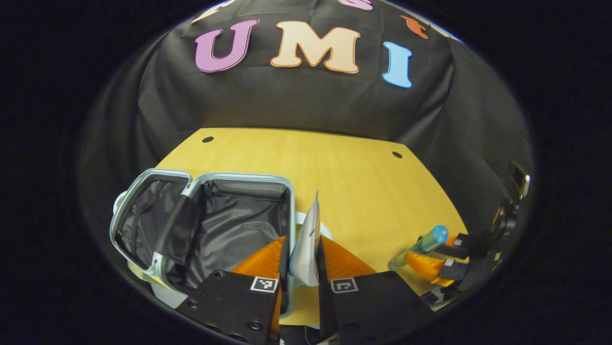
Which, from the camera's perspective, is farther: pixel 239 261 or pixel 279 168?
pixel 279 168

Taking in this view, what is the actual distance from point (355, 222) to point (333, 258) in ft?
0.81

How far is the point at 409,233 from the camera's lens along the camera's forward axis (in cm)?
29.1

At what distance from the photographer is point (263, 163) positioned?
1.487 ft

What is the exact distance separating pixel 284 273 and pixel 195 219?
0.27 m

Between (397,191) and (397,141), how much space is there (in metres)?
0.44

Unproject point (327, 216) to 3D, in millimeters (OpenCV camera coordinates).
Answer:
(49, 102, 326)

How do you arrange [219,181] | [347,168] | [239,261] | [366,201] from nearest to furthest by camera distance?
[239,261] → [219,181] → [366,201] → [347,168]

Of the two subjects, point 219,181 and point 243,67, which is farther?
point 243,67

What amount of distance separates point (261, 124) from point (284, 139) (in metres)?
0.15

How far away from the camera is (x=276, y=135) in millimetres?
608

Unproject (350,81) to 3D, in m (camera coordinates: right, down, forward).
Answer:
(0.178, -0.426, 0.485)

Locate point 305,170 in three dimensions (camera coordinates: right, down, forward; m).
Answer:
(0.000, -0.017, 0.445)

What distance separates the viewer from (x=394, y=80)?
456 mm

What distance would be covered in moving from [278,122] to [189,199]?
0.51 metres

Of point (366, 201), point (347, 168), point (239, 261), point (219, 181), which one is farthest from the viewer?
point (347, 168)

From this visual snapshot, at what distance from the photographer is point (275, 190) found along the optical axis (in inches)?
12.09

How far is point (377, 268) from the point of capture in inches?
8.89

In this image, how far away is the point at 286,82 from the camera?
486mm

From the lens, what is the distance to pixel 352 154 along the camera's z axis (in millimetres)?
544

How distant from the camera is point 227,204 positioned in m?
0.30

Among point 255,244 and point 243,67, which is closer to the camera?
point 255,244

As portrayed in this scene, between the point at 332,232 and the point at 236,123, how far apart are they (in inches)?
24.94
